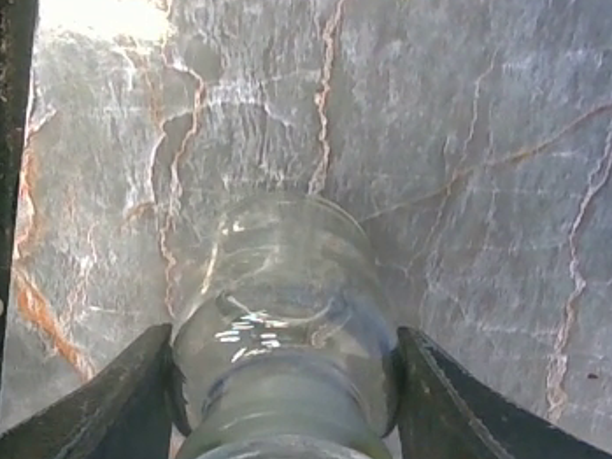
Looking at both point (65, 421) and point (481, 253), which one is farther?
point (481, 253)

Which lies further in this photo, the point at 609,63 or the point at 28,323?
the point at 28,323

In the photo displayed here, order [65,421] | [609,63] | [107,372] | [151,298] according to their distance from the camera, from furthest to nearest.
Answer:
[151,298] → [609,63] → [107,372] → [65,421]

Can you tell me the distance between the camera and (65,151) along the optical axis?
0.535 feet

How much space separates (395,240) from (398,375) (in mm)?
51

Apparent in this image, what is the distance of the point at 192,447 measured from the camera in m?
0.098

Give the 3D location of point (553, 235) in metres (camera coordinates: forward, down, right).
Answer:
(0.174, 0.002, 0.062)

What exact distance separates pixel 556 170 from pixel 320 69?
6.2 cm

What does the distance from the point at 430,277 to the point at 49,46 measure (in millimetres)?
107

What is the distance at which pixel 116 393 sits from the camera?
103 millimetres

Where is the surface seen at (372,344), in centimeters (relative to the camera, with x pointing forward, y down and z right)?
(12.6, 2.1, 1.2)

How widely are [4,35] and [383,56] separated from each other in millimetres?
86

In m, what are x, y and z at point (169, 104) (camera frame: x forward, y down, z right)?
(0.159, -0.029, -0.032)

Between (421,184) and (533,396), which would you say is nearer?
(421,184)

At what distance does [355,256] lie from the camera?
0.155 metres

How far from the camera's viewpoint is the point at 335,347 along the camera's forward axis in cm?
12.2

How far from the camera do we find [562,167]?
6.58 inches

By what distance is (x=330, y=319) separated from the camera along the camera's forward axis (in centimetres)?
12.4

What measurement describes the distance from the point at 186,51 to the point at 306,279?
0.062 meters

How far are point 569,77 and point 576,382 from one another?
0.086 meters

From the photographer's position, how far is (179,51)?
0.155 m

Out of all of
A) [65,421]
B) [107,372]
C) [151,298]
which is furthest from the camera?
[151,298]

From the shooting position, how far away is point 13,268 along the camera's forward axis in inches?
6.89
